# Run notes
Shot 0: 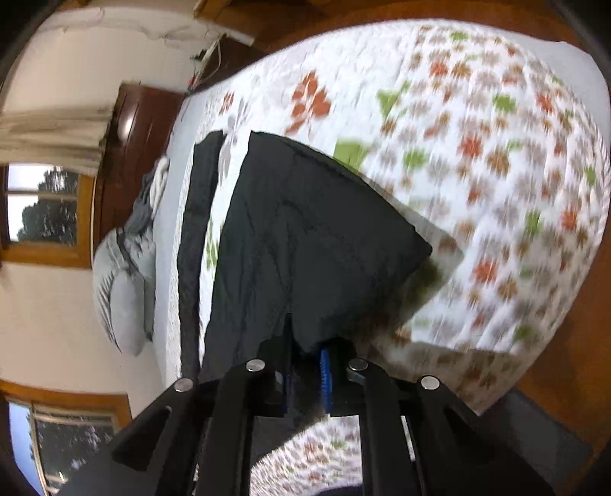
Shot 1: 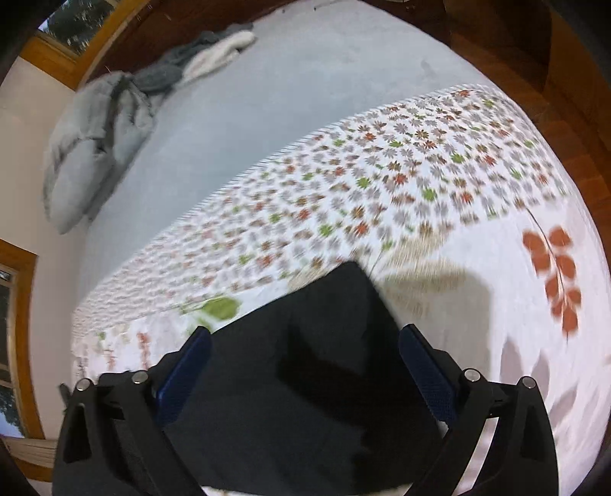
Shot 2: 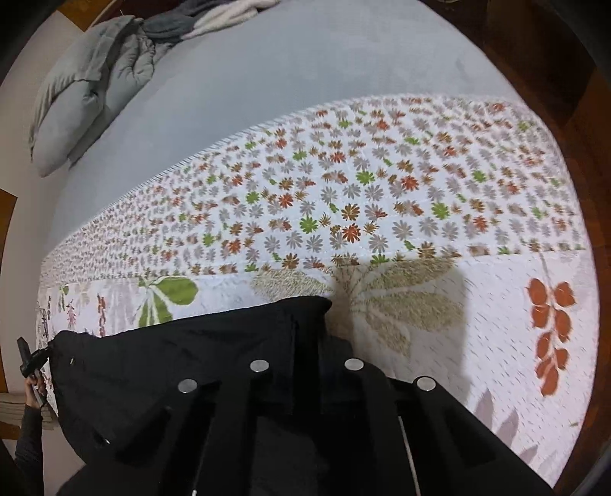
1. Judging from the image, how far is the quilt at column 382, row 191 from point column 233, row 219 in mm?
132 millimetres
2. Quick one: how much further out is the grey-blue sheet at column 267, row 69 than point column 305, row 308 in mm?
127 millimetres
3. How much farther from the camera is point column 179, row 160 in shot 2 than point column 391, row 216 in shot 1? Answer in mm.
87 millimetres
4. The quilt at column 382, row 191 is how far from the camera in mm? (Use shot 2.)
166 millimetres
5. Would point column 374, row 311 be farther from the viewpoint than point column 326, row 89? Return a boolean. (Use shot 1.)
false
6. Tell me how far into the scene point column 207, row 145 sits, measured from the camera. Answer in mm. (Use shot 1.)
397 millimetres
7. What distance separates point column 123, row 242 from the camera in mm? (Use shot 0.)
1201 millimetres
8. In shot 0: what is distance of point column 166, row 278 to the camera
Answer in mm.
808 millimetres
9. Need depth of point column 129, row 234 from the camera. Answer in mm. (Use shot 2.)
287 millimetres
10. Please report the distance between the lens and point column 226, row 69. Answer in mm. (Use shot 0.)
1180 millimetres
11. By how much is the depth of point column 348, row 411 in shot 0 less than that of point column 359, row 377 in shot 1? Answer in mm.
99 millimetres
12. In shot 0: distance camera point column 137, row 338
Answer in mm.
1146 millimetres
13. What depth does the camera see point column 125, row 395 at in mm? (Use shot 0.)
1298 millimetres
